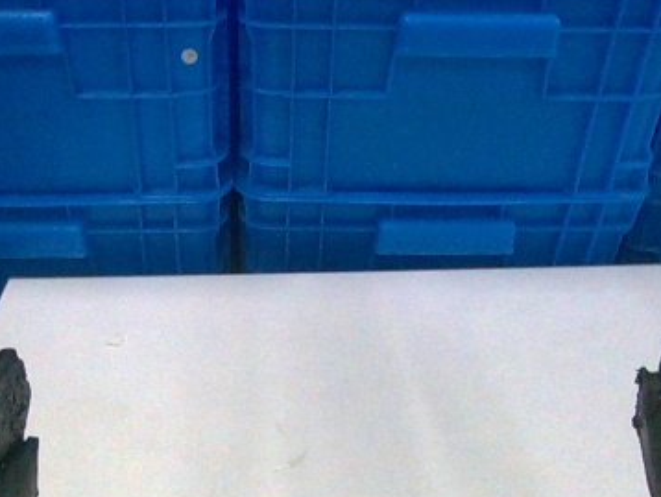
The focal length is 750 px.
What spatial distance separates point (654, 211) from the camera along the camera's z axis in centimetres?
62.1

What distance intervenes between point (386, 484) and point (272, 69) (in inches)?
10.55

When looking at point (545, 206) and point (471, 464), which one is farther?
point (545, 206)

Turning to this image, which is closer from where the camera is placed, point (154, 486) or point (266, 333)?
point (154, 486)

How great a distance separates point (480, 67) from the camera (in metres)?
0.499

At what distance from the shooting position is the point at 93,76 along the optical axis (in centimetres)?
47.1

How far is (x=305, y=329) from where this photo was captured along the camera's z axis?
0.502 m

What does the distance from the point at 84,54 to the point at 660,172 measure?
1.444 feet

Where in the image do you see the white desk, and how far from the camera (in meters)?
(353, 435), 0.429 meters

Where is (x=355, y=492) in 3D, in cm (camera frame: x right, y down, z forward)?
(1.2, 12.6, 39.6)

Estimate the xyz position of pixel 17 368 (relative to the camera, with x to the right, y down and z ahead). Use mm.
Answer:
(-42, 16, 98)

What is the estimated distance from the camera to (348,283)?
1.795ft

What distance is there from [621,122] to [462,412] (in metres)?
0.241

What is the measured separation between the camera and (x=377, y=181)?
21.48 inches

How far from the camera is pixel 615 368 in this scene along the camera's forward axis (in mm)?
486

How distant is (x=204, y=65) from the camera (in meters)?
0.481

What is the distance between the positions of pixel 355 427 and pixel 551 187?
243mm
